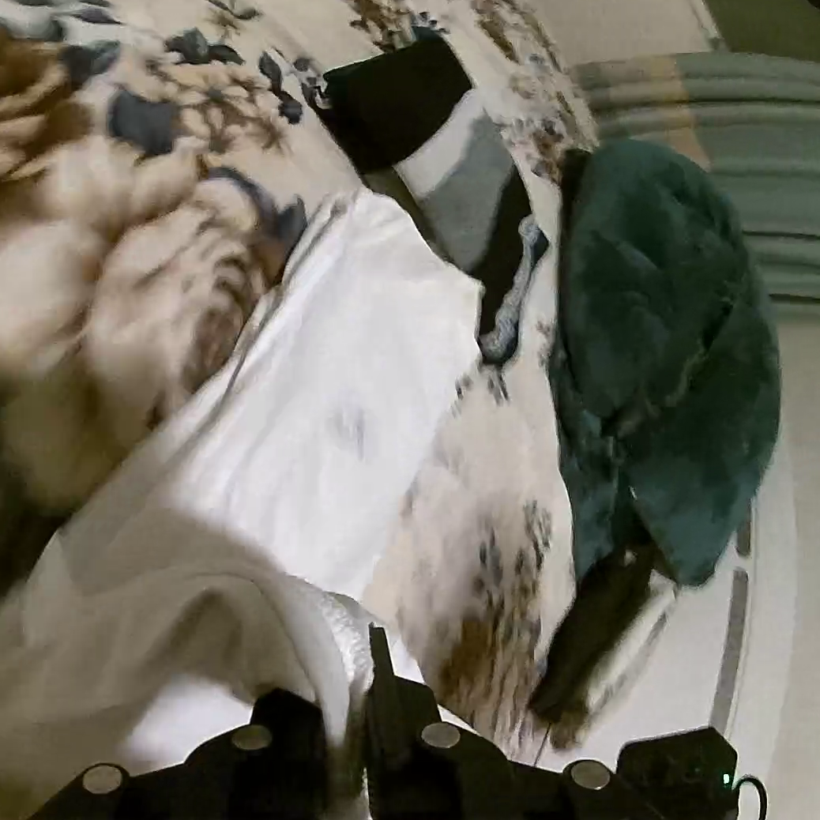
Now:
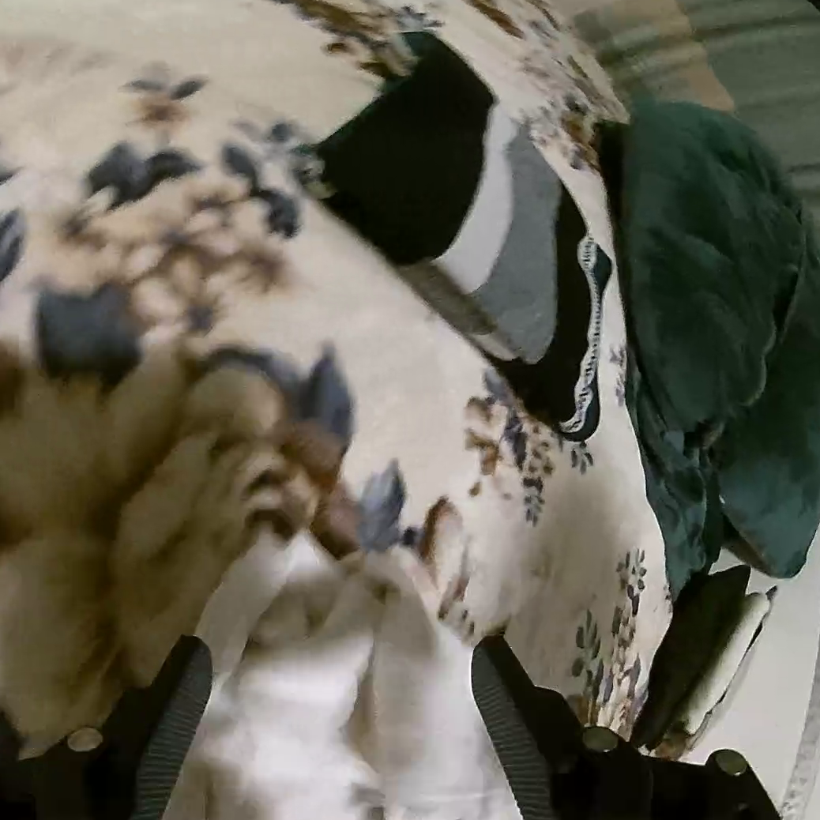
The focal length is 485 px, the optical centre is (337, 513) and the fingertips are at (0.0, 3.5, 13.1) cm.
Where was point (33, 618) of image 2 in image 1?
[31, 277]
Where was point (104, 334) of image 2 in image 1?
[154, 127]
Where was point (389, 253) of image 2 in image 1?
[358, 165]
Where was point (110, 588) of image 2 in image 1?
[100, 283]
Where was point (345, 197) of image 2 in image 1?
[337, 112]
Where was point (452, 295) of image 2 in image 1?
[405, 196]
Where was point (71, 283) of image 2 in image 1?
[142, 91]
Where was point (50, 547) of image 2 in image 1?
[69, 233]
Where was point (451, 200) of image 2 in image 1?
[415, 128]
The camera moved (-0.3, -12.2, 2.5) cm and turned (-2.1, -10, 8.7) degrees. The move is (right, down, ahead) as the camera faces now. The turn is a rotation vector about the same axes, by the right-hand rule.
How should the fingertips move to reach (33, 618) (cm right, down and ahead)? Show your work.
In image 1: (31, 277)
Lens distortion: too large to triangulate
Depth by eye: about 14.4 cm
Right of the camera: about -10.8 cm
Down from the camera: about 3.7 cm
Offset = (right, down, depth) - fingertips = (-10.8, 3.7, 14.4) - (0.0, 3.5, 13.1) = (-10.8, 0.2, 1.3) cm
Between the fingers? no
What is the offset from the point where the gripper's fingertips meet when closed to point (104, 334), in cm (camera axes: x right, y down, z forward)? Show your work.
In image 1: (154, 127)
Lens distortion: too large to triangulate
Depth by eye: about 16.0 cm
Right of the camera: about -8.9 cm
Down from the camera: about -6.8 cm
Offset = (right, down, depth) - fingertips = (-8.9, -6.8, 16.0) - (0.0, 3.5, 13.1) = (-8.9, -10.3, 2.9) cm
Between the fingers? no
